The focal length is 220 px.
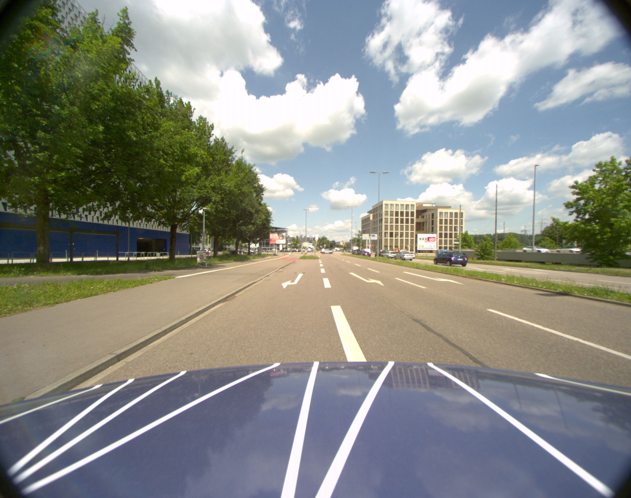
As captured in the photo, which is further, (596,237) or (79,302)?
(596,237)

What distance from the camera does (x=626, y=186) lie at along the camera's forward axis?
20.2 meters

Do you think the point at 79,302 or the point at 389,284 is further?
the point at 389,284

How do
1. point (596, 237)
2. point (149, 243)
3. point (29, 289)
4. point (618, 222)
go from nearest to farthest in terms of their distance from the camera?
point (29, 289) < point (618, 222) < point (596, 237) < point (149, 243)

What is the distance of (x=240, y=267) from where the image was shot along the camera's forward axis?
18.2m

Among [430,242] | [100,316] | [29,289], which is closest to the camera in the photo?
[100,316]

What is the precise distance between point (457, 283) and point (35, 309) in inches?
546

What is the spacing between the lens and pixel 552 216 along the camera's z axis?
876 inches

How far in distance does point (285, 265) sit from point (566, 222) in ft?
91.1

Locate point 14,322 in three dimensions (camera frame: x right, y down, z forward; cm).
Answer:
(-619, 146, 454)

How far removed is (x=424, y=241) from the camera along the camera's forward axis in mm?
58902

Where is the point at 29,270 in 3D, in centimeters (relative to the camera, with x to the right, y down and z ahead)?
(-1496, 101, 1154)

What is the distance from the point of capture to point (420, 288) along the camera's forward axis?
29.8 feet

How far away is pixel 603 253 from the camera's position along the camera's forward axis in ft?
67.1

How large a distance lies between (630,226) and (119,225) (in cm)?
5475

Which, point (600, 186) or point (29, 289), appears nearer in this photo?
point (29, 289)

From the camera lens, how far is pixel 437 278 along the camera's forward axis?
39.3ft

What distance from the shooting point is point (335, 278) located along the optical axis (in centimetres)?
1243

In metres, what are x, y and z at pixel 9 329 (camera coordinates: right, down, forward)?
(-5.83, 1.47, 4.21)

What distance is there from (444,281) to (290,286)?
7.38m

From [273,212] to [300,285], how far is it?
1594 inches

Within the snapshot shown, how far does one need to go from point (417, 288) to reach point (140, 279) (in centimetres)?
1232

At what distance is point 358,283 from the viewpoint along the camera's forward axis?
10546 mm
